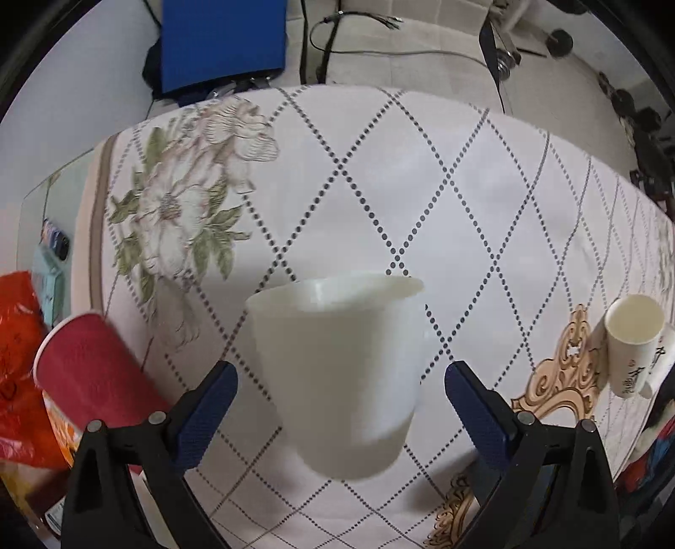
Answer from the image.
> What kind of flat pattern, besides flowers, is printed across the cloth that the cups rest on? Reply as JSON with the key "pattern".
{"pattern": "dotted diamond lattice"}
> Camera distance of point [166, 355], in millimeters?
144
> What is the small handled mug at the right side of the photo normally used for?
Drinking beverages
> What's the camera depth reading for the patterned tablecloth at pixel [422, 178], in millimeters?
138
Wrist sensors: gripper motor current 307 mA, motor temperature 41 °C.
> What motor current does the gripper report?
The gripper reports a motor current of 307 mA.
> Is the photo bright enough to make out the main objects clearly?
Yes, the main objects are lit well enough to be seen clearly.
